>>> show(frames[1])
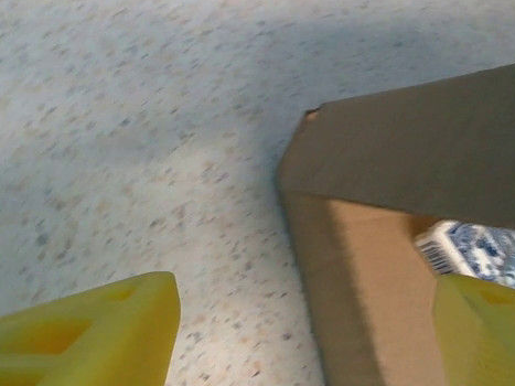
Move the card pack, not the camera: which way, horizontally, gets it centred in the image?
Left.
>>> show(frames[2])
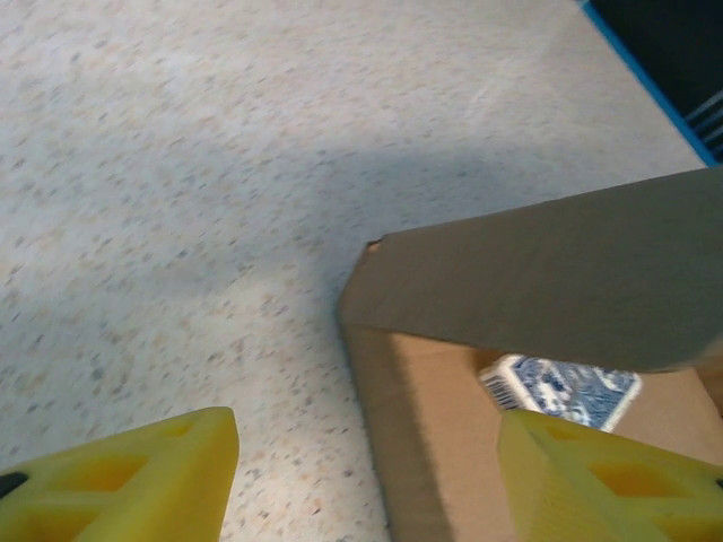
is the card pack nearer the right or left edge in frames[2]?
Right.
